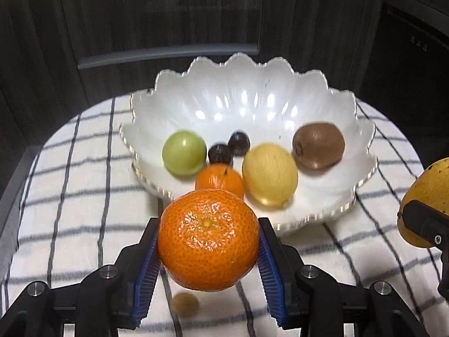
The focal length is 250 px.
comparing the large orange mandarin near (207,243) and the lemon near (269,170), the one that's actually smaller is the large orange mandarin.
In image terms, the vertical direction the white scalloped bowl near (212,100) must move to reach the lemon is down.
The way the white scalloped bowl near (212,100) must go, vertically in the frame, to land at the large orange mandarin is down.
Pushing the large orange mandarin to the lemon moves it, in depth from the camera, farther
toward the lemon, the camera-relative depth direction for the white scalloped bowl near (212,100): closer
